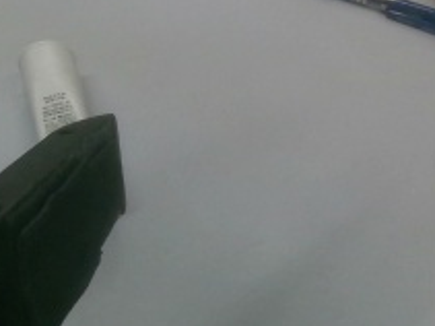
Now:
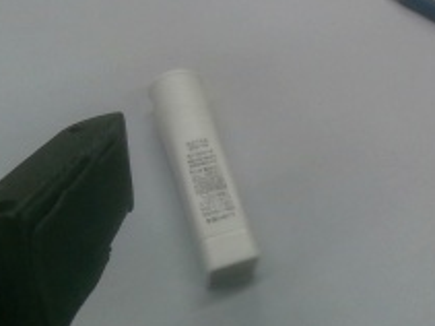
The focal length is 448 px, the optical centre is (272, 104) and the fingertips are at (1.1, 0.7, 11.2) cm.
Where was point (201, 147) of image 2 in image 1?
[57, 99]
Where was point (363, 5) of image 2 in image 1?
out of view
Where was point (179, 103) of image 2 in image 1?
[41, 66]
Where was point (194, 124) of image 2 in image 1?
[55, 82]
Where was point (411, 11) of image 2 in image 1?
out of view
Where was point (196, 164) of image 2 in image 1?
[51, 113]
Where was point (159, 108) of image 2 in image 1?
[25, 74]
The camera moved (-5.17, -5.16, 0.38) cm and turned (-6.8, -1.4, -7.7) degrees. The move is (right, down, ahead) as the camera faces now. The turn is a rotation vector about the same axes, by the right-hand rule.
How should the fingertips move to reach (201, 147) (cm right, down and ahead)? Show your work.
Same point in image 1: (57, 99)
Lens distortion: small
Without the rotation = (57, 99) rotated by (6.8, 1.4, 7.7) degrees = (74, 18)
Disparity in y = 18 - 147 = -129 px
Pixels from centre = 18 - 104 = -86 px
Depth = (focal length × move down - pixels from centre × move ahead) / disparity = (448 × (-5.16) - (-86) × 0.38) / (-129) = (-2311.68 - (-32.68)) / (-129) = -2279 / (-129) = 17.7 cm
Right of the camera = (x - centre x) × depth / focal length = (201 - 272) × 17.7 / 448 = -2.8 cm
Down from the camera = (y - centre y) × depth / focal length = (147 - 104) × 17.7 / 448 = 1.7 cm
From the fingertips = (right, down, depth) - fingertips = (-2.8, 1.7, 17.7) - (1.1, 0.7, 11.2) = (-3.9, 1.0, 6.5) cm
Between the fingers? no
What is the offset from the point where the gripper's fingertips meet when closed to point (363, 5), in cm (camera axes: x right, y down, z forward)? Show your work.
Same point in image 1: out of view, so can't triangulate
Estimated depth ≈ 28.4 cm
Right of the camera = (x - centre x) × depth / focal length = (363 - 272) × 28.4 / 448 = 5.8 cm
Down from the camera = (y - centre y) × depth / focal length = (5 - 104) × 28.4 / 448 = -6.3 cm
From the fingertips = (right, down, depth) - fingertips = (5.8, -6.3, 28.4) - (1.1, 0.7, 11.2) = (4.7, -7.0, 17.2) cm
Between the fingers? no
